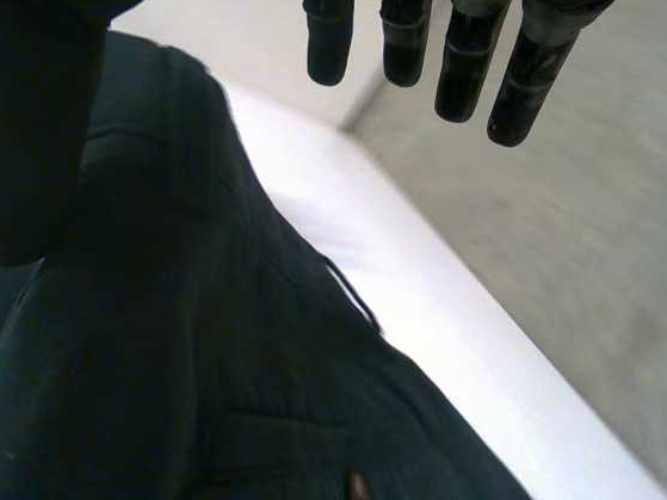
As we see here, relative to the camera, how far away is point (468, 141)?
73.6 cm

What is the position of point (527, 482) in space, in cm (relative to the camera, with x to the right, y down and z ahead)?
(15.4, 18.4, 37.7)

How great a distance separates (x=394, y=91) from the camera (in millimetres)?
859

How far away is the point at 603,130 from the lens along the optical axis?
59.9 centimetres

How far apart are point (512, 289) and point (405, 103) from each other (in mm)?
384

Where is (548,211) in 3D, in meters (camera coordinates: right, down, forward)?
(0.285, -0.051, 0.635)

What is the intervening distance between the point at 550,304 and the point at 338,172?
0.340 metres

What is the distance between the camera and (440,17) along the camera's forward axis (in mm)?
807

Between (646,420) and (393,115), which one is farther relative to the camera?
(393,115)

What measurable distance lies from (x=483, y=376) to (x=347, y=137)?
56.0cm

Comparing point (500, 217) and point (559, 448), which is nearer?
point (559, 448)

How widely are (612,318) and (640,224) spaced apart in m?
0.113

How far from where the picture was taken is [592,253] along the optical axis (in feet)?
1.932

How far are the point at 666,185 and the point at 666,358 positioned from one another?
0.193 meters

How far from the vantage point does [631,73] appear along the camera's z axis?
0.585 metres

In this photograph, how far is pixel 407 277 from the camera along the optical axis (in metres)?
0.553

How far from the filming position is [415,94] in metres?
0.823

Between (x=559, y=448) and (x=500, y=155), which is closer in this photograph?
(x=559, y=448)

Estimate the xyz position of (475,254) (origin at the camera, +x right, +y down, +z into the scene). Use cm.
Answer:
(20.8, 0.7, 70.0)

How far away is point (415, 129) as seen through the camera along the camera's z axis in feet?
2.668

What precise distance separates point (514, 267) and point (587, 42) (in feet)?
1.019
